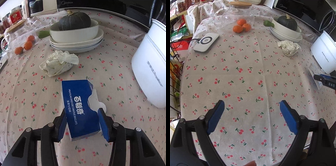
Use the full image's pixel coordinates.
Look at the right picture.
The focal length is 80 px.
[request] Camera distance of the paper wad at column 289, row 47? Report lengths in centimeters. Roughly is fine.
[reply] 24 cm
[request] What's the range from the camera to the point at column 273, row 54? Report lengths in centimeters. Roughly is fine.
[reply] 25 cm
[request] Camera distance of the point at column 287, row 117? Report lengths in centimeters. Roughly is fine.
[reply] 8 cm
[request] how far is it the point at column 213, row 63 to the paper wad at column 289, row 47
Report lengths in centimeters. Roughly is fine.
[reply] 25 cm
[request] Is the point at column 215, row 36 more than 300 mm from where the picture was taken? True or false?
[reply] false
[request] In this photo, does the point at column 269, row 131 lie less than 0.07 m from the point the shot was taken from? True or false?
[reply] false
